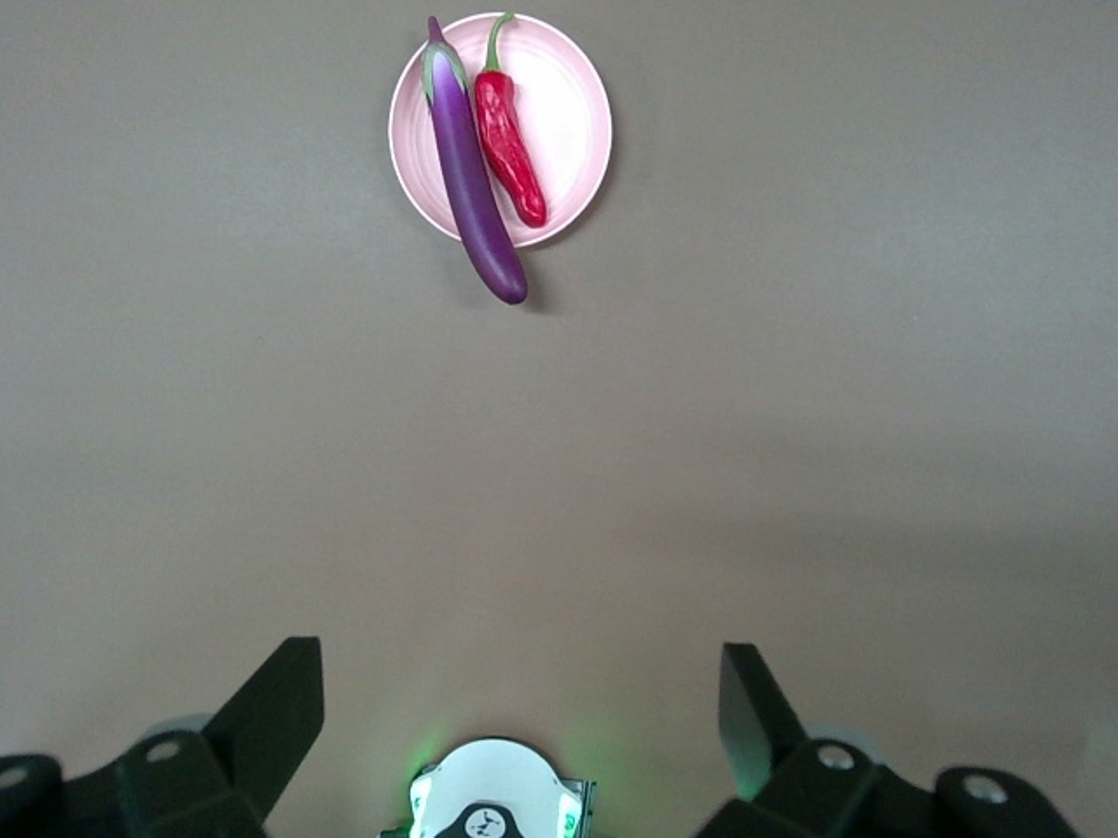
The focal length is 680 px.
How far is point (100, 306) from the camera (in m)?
0.662
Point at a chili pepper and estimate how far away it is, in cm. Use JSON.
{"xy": [498, 126], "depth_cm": 57.9}
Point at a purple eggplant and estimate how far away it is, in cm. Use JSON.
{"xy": [491, 252], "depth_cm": 57.6}
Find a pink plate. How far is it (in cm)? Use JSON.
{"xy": [561, 95], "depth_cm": 60.4}
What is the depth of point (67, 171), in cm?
63.9
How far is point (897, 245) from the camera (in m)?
0.625
